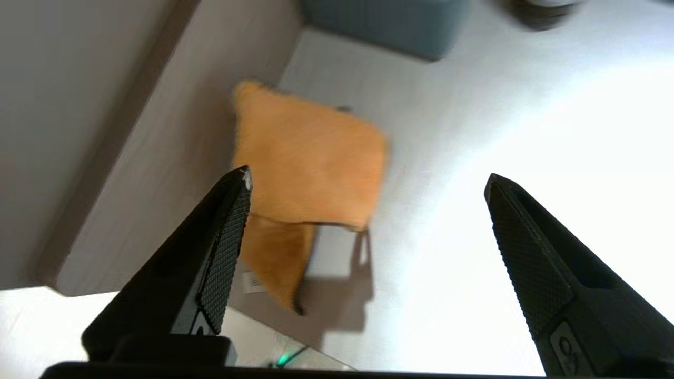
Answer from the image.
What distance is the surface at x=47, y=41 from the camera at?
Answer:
17.5cm.
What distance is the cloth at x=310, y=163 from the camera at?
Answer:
28.9cm.
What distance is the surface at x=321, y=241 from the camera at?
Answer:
34.5cm.
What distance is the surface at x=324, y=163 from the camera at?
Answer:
29.5cm.
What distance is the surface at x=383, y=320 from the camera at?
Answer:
32.4cm.
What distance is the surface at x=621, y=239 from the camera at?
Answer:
30.9cm.
